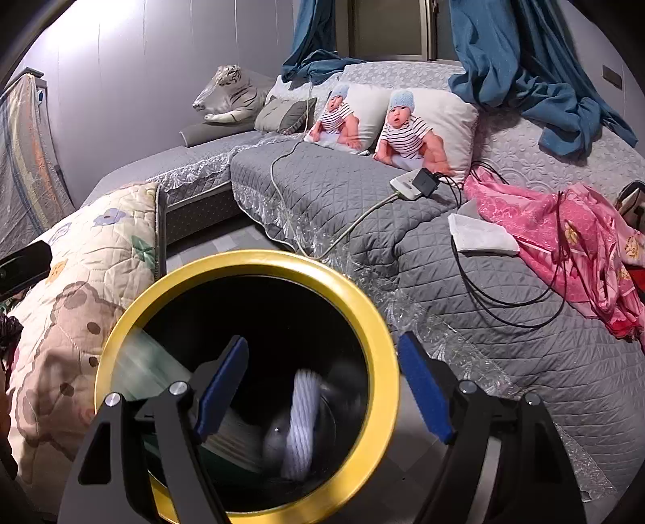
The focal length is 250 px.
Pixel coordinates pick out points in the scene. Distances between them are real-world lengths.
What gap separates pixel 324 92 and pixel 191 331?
1.541 meters

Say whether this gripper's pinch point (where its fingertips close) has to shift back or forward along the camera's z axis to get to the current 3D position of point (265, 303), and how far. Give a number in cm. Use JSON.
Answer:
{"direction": "forward", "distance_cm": 14.1}

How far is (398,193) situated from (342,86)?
850 mm

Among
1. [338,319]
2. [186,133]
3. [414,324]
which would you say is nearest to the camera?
[338,319]

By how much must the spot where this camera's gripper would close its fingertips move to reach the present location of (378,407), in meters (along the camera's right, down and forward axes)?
(0.036, 0.052, 0.016)

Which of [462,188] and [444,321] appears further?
[462,188]

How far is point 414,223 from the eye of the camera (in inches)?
20.31

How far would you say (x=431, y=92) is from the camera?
0.678 m

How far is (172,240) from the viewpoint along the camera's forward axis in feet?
3.774

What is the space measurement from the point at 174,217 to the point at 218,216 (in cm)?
25.7

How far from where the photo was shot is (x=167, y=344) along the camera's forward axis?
0.776ft

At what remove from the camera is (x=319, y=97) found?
49.49 inches

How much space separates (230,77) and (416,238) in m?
1.822

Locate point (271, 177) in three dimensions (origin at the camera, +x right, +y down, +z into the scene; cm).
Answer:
(-17.7, -33.3, 78.9)

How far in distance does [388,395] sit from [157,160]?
71.39 inches

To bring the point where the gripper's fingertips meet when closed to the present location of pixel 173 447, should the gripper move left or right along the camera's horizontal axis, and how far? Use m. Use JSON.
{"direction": "left", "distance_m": 0.040}

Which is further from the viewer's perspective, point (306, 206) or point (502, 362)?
point (306, 206)

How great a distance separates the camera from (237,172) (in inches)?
40.33

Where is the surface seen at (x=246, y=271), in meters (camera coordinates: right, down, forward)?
(-0.083, -0.003, 0.260)

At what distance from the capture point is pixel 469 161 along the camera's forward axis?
69.7cm

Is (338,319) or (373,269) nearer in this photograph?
(338,319)

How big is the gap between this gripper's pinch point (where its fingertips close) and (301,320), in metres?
0.135

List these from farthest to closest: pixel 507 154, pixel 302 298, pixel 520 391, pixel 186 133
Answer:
pixel 186 133, pixel 507 154, pixel 520 391, pixel 302 298

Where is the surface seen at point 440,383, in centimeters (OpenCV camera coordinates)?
(4.2, 3.9, 7.6)

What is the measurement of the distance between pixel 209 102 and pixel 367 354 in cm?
201.1

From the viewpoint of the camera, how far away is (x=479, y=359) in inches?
15.49

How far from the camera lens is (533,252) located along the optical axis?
1.225 feet
